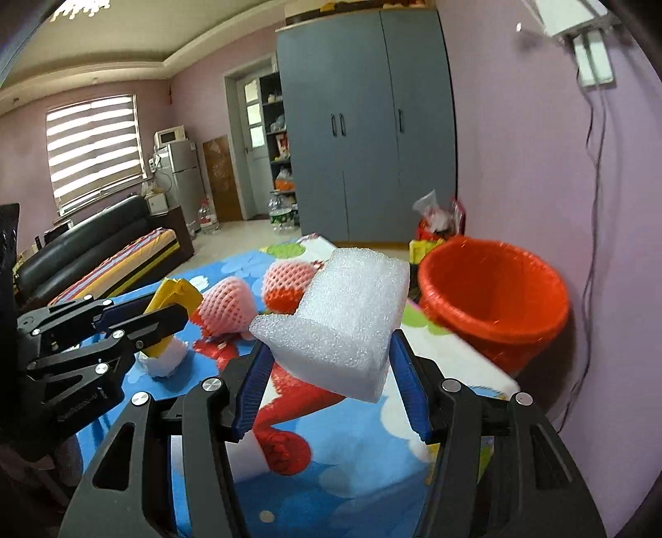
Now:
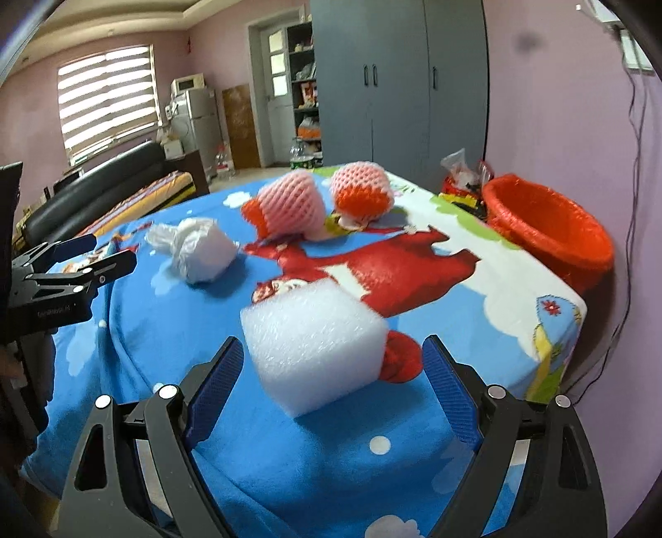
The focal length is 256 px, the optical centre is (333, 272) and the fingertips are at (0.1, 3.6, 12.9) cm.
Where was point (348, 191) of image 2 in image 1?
[273, 294]
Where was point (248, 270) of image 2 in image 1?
[195, 368]
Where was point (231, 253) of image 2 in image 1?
[181, 352]
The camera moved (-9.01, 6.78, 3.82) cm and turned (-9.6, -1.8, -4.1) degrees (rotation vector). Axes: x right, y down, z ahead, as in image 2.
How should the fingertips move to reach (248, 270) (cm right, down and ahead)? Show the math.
Match in image 1: (195, 368)
Lens distortion: too large to triangulate
Depth ≈ 27.3 cm
Right of the camera ≈ -9.5 cm
Down from the camera ≈ -0.2 cm
From the fingertips = (right, down, depth) - fingertips = (-9.5, -0.2, 27.3) - (0.1, 3.6, 12.9) = (-9.6, -3.8, 14.4) cm
Between the fingers? no
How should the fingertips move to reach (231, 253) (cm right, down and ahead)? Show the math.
Match in image 1: (181, 352)
Lens distortion: too large to triangulate
Depth ≈ 26.9 cm
Right of the camera ≈ -11.5 cm
Down from the camera ≈ -2.2 cm
From the fingertips = (right, down, depth) - fingertips = (-11.5, -2.2, 26.9) - (0.1, 3.6, 12.9) = (-11.6, -5.8, 14.0) cm
Between the fingers? no
